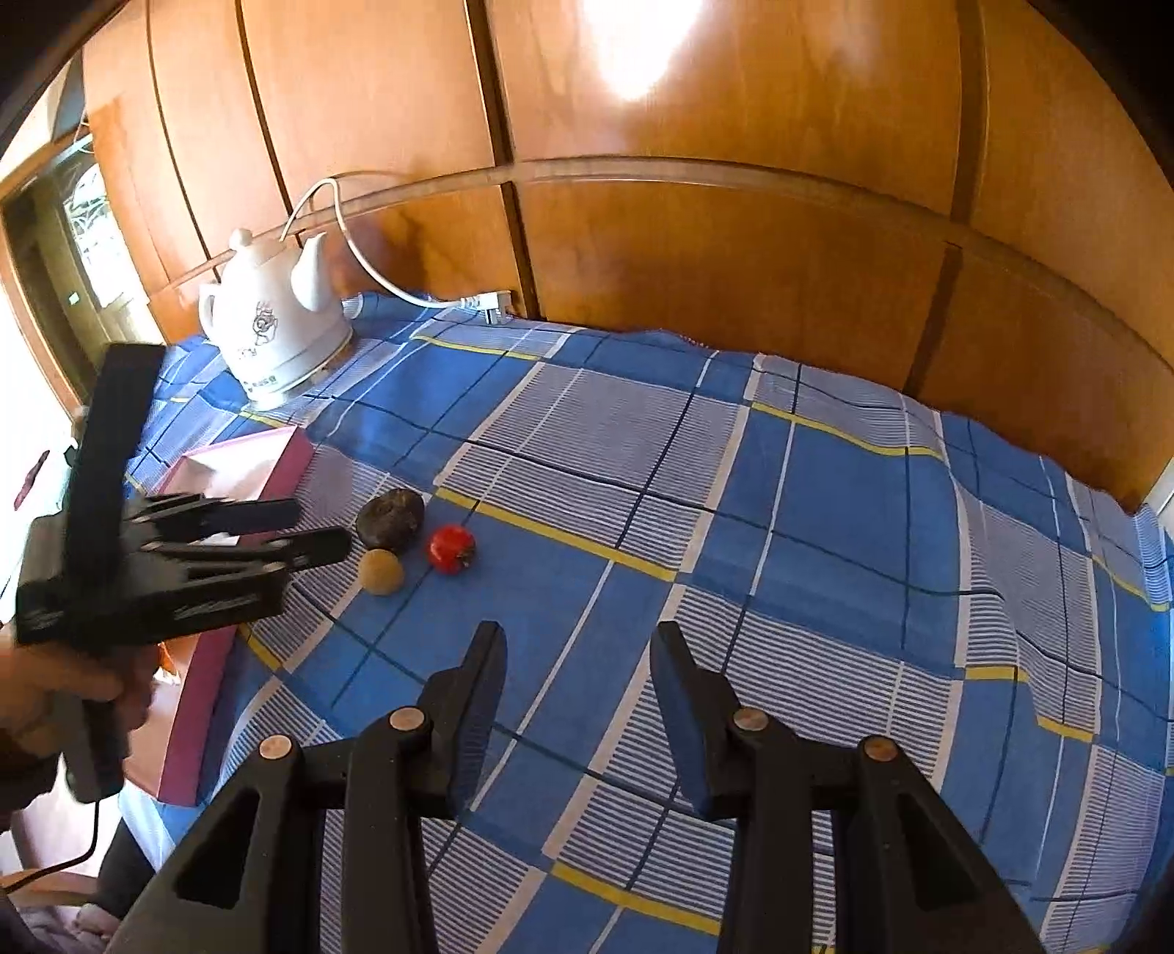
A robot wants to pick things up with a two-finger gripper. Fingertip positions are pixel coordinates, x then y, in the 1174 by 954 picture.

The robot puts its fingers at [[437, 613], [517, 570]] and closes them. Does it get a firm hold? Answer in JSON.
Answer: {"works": false, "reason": "misses"}

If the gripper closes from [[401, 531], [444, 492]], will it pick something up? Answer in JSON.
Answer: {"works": false, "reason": "misses"}

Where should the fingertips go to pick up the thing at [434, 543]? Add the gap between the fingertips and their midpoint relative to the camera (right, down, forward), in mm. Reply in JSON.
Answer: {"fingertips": [[419, 580], [492, 535]], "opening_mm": 50, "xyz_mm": [-70, 26, 251]}

